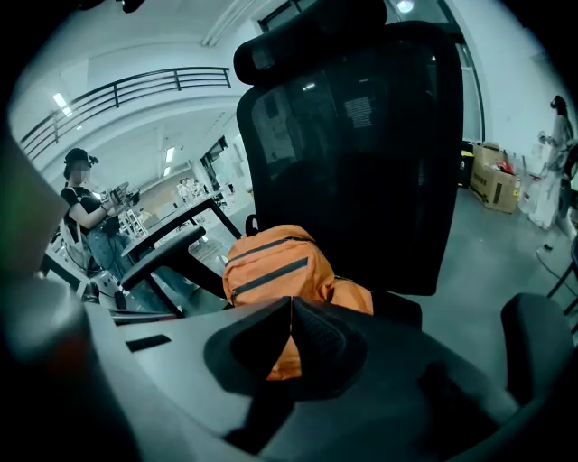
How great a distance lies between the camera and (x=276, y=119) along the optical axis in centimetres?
25.6

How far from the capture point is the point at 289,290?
0.231 meters

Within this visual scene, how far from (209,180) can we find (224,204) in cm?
123.2

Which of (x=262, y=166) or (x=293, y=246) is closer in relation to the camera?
(x=293, y=246)

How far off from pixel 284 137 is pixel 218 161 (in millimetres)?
5636

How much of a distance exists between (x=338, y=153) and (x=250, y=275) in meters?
0.282

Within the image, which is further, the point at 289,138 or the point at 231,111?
the point at 231,111

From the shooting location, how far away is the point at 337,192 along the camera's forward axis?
0.245m

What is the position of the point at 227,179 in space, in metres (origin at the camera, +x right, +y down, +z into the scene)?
(-2.425, -1.998, 4.663)

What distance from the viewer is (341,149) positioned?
0.681 feet

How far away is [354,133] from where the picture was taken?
183 millimetres

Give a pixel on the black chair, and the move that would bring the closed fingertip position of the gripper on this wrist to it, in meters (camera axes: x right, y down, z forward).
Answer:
(361, 152), offset (0.121, -0.183, 0.084)

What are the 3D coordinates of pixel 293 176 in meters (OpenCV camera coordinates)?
(0.005, -0.123, 0.289)

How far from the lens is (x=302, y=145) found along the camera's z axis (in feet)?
0.813

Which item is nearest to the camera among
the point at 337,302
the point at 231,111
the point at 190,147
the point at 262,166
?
the point at 337,302

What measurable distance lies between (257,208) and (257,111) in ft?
0.866

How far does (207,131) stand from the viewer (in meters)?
3.523

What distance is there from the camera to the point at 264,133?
292 millimetres
